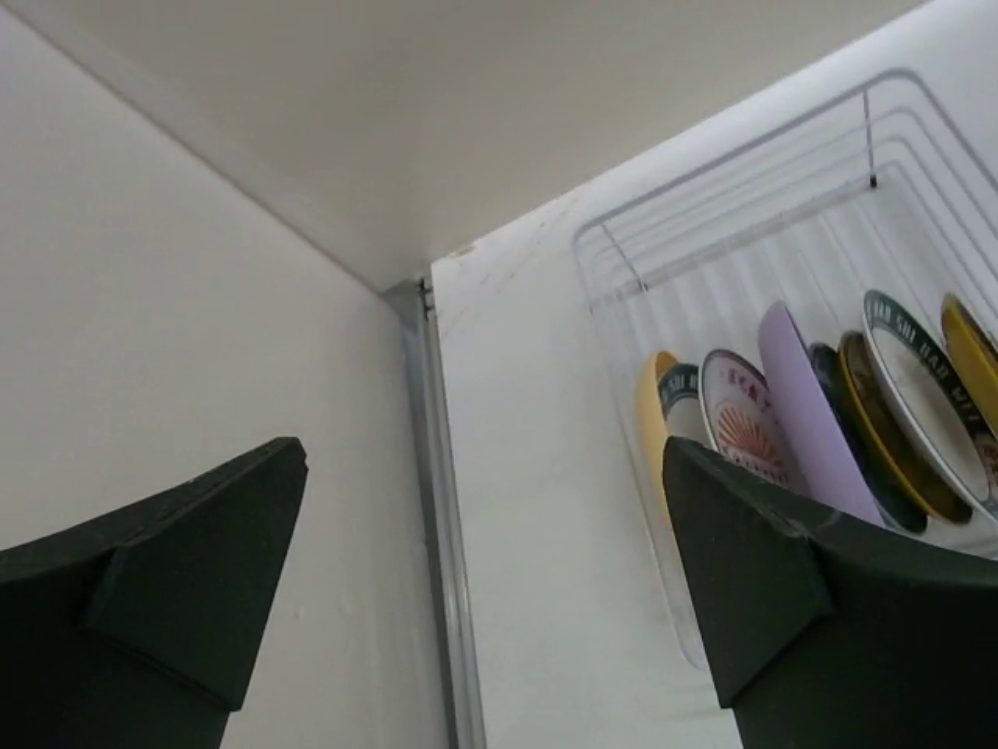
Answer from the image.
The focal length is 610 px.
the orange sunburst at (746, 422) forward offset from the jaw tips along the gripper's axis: 0.158 meters.
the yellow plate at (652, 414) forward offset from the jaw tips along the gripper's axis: 0.167 meters.
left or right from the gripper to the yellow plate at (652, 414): Right.
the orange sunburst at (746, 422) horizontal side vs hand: Right.
